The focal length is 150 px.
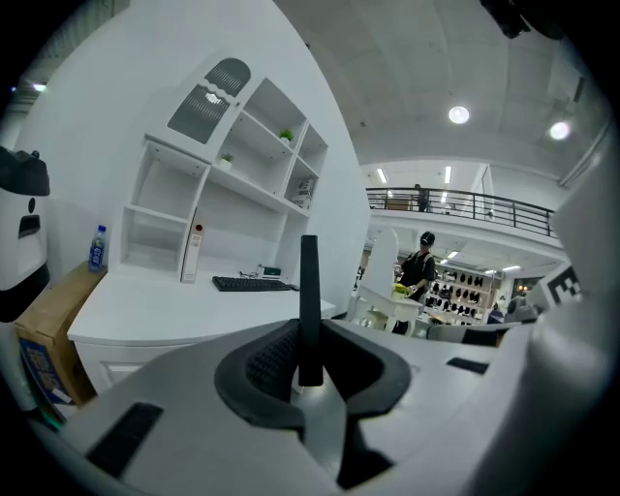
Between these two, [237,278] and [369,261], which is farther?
[369,261]

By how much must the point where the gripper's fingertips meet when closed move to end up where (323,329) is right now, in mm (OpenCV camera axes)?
(2, 5, -14)

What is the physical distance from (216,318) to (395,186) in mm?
6206

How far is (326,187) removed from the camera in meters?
1.52

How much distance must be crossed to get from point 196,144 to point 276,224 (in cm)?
80.3

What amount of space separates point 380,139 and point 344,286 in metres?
5.01

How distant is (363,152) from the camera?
14.910ft

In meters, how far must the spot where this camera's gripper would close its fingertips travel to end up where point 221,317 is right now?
0.42

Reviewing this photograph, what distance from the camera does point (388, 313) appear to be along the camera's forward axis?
148.1 centimetres

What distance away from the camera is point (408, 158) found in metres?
3.77

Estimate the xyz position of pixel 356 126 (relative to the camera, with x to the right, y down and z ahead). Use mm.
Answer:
(1596, -4158, 4031)

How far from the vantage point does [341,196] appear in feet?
5.85

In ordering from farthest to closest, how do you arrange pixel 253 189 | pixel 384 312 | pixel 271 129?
1. pixel 384 312
2. pixel 271 129
3. pixel 253 189

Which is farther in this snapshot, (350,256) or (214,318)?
(350,256)

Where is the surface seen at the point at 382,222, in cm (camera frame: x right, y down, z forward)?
(241.0, -84.2, 451.2)

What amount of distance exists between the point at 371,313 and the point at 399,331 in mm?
463

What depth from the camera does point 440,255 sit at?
12.897 feet

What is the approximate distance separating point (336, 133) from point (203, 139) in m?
1.63

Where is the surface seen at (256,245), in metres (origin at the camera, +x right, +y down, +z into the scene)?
(-0.397, -0.016, 1.058)

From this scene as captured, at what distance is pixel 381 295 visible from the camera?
5.515 feet

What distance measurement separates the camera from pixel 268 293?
0.74 m

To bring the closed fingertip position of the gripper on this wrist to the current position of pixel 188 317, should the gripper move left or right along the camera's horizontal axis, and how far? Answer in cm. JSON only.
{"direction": "left", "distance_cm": 34.5}

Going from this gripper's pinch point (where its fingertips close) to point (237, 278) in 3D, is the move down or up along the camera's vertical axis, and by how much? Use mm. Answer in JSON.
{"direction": "down", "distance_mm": 113}

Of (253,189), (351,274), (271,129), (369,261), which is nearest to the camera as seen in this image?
(253,189)

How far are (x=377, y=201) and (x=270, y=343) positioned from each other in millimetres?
5695

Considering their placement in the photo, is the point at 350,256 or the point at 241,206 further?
the point at 350,256

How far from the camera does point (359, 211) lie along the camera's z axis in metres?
2.34
